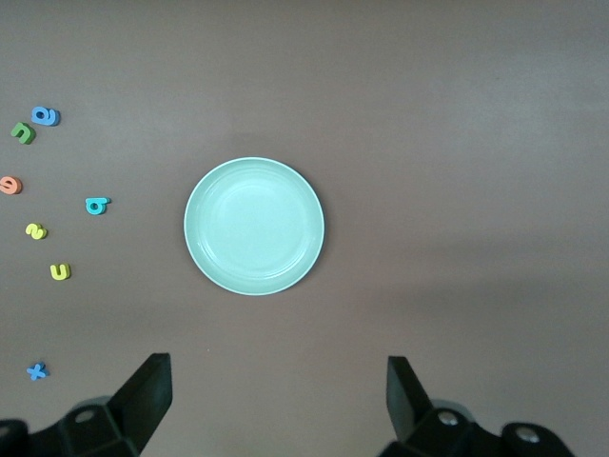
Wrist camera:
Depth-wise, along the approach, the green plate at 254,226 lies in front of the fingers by 15.1 inches.
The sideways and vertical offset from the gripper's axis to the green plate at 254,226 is 2.5 inches to the left and 0.8 inches up.
